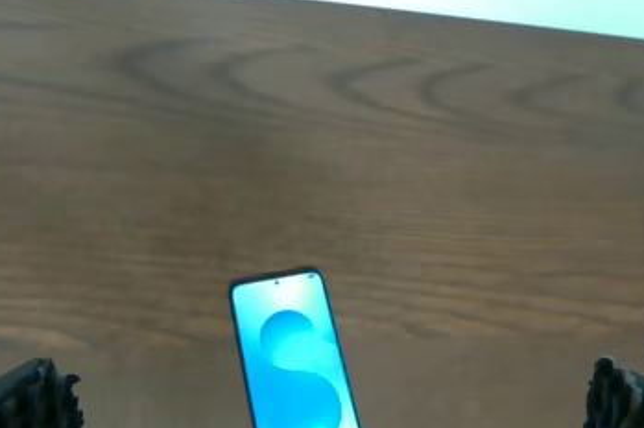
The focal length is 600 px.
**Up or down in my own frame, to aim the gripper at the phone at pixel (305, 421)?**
down

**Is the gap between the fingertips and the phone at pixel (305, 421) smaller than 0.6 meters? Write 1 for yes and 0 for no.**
1

